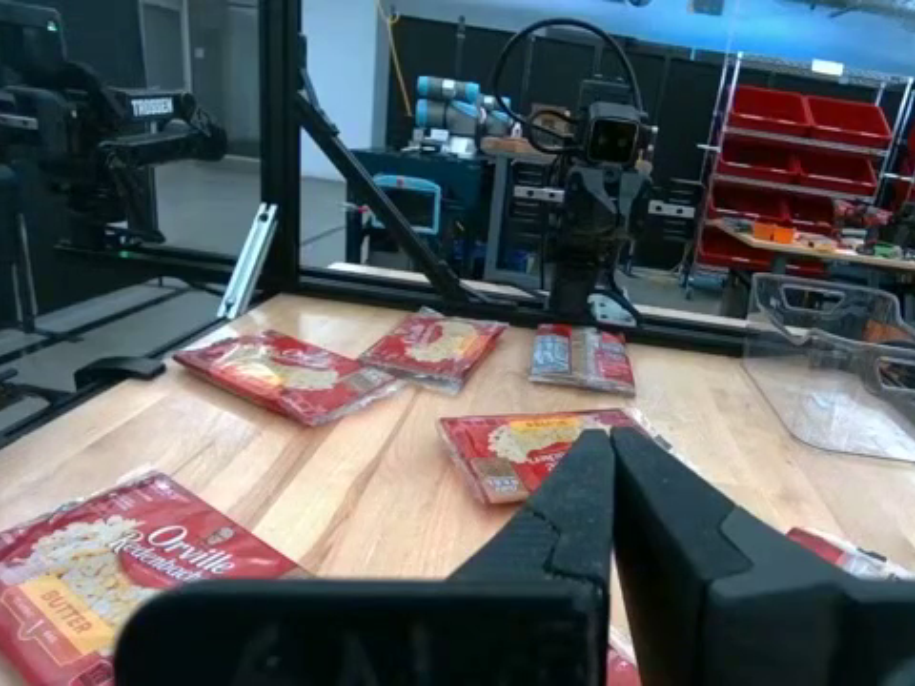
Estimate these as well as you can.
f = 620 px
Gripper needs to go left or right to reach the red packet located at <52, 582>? Left.
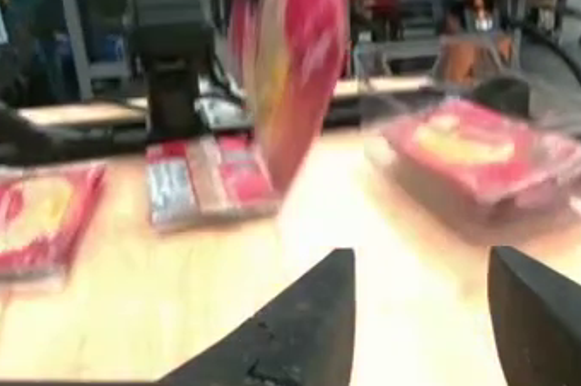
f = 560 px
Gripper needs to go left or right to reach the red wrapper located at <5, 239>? Left.
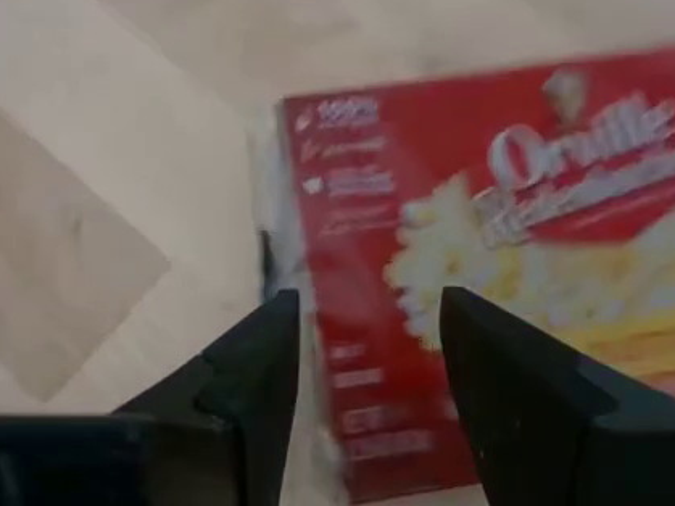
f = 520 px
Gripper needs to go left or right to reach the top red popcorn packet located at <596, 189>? Right.
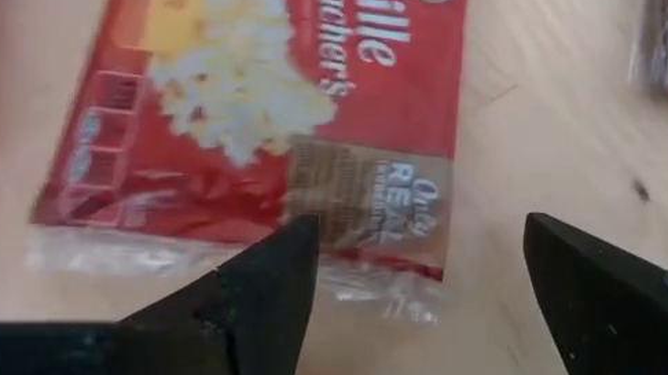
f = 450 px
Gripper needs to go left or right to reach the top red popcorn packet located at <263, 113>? Left.
